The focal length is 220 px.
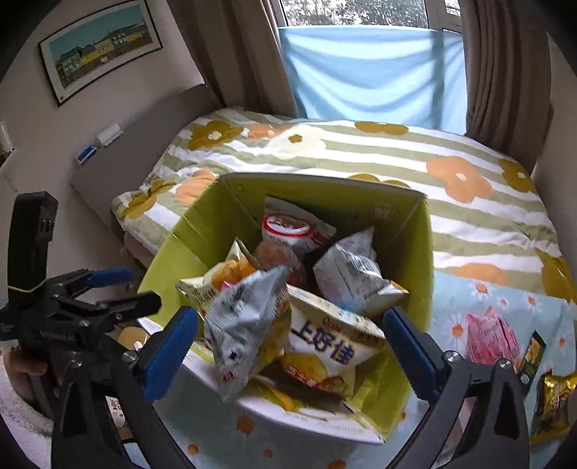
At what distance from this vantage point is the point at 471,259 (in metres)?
0.430

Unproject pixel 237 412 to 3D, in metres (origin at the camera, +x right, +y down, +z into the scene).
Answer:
(-0.067, 0.221, 0.226)

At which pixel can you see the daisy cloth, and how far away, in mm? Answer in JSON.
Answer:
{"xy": [468, 303], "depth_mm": 236}

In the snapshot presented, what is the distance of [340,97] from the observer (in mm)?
1123

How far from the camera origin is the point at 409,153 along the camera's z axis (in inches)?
28.92

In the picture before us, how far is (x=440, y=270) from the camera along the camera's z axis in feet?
1.438

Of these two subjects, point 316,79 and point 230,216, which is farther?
point 316,79

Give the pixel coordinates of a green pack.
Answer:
[530,356]

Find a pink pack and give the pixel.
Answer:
[490, 339]

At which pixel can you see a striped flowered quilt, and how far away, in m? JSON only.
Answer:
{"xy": [361, 151], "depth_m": 0.805}

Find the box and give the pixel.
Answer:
(414, 253)

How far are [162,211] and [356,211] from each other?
2.342 ft

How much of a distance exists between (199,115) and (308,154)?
0.892 m

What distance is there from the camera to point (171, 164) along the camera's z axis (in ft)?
3.177

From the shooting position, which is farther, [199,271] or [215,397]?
[199,271]

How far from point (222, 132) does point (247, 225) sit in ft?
3.117

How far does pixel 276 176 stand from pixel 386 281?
19.3cm

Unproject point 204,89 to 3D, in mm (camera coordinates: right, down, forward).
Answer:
(-577, -1082, 1167)

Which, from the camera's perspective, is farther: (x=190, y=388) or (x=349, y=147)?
(x=349, y=147)

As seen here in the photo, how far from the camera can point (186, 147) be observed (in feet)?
3.351

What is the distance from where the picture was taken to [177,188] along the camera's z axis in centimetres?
79.9

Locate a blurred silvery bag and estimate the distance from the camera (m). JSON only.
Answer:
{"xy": [245, 325], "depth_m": 0.143}

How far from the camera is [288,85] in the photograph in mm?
1117
